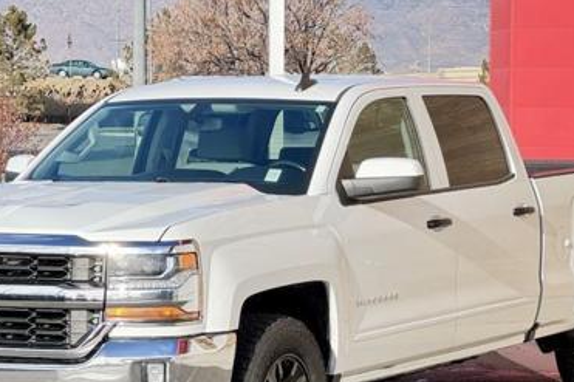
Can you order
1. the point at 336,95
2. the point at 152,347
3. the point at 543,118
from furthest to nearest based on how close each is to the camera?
the point at 543,118 > the point at 336,95 > the point at 152,347

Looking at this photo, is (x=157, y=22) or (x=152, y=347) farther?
(x=157, y=22)

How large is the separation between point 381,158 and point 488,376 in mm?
3757

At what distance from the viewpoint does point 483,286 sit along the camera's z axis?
10.1 metres

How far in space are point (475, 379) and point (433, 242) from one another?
9.95 ft

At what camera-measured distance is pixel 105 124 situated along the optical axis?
9.96 m

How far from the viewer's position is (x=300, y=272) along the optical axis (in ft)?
28.0

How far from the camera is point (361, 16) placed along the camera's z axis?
65312mm

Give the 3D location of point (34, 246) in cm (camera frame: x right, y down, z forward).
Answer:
(-112, 25, 790)

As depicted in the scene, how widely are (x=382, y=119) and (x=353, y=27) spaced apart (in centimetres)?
5608

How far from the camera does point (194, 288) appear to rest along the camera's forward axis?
7894 millimetres

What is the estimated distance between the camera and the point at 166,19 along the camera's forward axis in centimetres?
7200

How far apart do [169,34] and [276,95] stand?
59.2 m

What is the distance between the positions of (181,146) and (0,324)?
1.90 m

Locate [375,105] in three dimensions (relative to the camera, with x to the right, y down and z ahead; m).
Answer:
(0.48, -0.46, 9.67)

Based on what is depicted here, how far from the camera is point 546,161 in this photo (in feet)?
40.2

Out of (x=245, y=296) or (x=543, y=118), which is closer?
(x=245, y=296)

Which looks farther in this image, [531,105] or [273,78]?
[531,105]

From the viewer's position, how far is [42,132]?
6503cm

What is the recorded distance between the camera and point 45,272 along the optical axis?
7948 mm

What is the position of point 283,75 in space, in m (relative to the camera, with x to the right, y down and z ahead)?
(-0.02, -0.68, 10.41)

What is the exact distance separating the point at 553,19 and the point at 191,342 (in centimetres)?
947

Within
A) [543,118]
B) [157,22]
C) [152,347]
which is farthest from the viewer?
[157,22]
